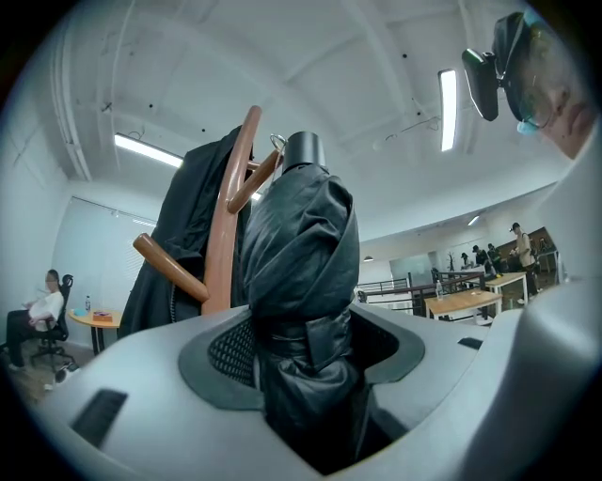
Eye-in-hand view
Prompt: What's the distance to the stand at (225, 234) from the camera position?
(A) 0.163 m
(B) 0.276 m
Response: A

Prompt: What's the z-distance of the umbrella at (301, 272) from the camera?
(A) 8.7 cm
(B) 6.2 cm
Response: A

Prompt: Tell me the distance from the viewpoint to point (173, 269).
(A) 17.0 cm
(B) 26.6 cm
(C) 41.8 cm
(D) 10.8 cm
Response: D

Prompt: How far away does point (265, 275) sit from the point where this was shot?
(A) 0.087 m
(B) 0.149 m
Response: A

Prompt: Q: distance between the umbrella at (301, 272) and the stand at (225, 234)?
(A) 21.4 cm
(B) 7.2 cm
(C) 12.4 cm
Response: C

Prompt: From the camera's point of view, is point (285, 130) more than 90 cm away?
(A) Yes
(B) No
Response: A

